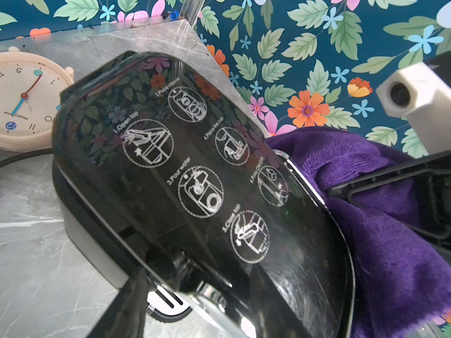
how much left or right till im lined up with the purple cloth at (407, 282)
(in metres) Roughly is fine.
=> right: 0.10
